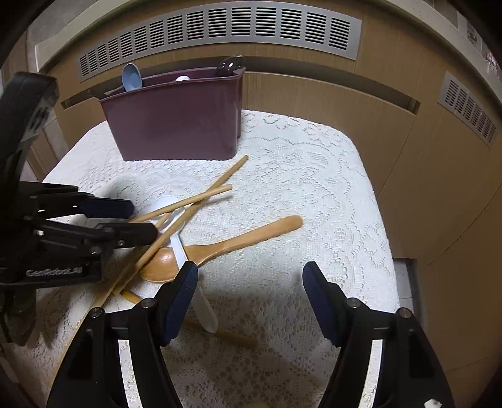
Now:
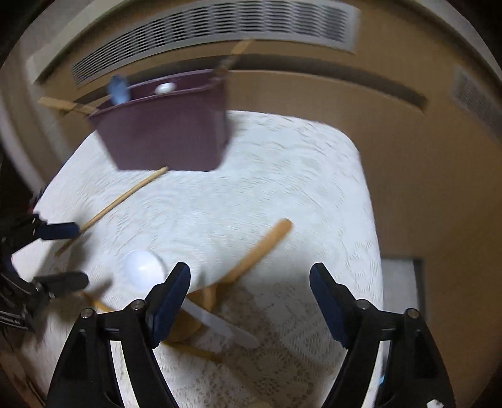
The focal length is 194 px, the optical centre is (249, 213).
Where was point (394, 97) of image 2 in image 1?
[390, 101]
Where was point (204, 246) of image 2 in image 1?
[226, 228]
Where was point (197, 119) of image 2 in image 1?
[219, 108]
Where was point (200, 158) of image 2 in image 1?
[215, 147]
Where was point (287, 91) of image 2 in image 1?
[293, 93]
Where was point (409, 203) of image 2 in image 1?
[403, 203]
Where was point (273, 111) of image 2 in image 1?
[278, 112]
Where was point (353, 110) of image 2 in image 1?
[352, 113]
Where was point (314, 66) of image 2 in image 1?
[319, 71]
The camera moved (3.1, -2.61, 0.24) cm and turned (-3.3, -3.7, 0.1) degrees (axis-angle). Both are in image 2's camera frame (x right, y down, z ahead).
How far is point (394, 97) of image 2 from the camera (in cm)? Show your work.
In image 1: (390, 101)
Lens distortion: too large to triangulate
Depth ≈ 20.8 cm
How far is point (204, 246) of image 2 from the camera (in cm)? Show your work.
In image 1: (226, 228)
Lens distortion: small
Without the rotation = (226, 228) rotated by (3.3, 3.7, -0.1) degrees = (239, 217)
Disparity in x = 239 - 204 = 35 px
Pixels from centre = 239 - 249 = -10 px
Depth = (focal length × move right - pixels from centre × move ahead) / disparity = (194 × 3.1 - (-10) × 0.24) / 35 = (601.4 - (-2.4)) / 35 = 603.8 / 35 = 17.3 cm
